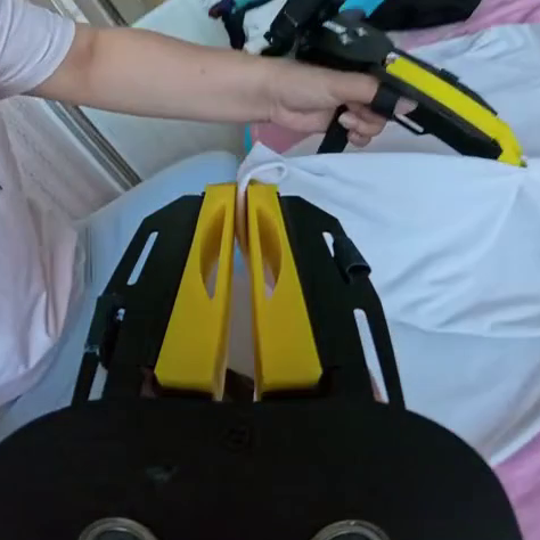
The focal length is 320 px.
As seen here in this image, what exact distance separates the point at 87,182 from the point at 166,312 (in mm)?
1824

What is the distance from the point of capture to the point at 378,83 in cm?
18.6

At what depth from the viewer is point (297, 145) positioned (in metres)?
0.553

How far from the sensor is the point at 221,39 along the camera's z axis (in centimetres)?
116.0

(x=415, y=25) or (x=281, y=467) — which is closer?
(x=281, y=467)

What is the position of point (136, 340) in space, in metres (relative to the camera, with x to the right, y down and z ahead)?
(-0.029, 0.017, 0.069)

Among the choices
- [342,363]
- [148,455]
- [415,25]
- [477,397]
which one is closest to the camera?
[148,455]

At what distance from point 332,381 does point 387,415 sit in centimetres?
1.4

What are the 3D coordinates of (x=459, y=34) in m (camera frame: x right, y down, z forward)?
(0.427, -0.461, 0.490)

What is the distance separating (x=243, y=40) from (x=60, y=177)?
119.4 centimetres

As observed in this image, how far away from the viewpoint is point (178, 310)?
0.247 ft

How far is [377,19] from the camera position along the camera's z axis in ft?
2.133

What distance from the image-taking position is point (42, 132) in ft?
4.090

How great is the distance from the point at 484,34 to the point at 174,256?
2.421ft

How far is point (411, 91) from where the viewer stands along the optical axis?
0.590 ft

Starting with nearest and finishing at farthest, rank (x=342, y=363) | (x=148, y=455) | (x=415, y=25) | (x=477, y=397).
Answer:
(x=148, y=455) < (x=342, y=363) < (x=477, y=397) < (x=415, y=25)

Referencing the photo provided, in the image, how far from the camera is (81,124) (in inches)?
56.68

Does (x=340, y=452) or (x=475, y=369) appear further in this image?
(x=475, y=369)

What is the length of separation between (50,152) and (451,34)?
173.7 centimetres

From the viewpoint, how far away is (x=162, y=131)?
1.529m

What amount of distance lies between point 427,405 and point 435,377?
25mm

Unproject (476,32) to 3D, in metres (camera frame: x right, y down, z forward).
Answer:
(0.453, -0.449, 0.461)
